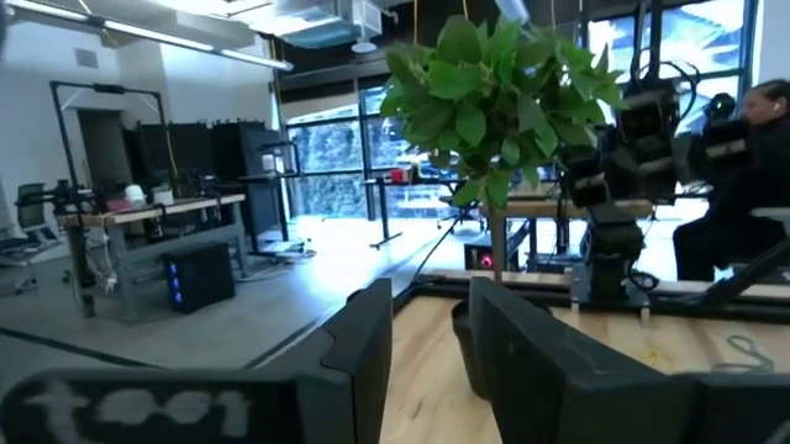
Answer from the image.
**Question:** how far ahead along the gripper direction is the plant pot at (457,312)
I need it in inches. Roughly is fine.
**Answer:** 14 in or so.

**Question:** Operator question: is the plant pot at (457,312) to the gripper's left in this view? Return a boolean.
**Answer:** False

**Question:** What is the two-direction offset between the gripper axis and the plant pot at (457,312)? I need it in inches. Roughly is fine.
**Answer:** Go 3 in right and 9 in down.

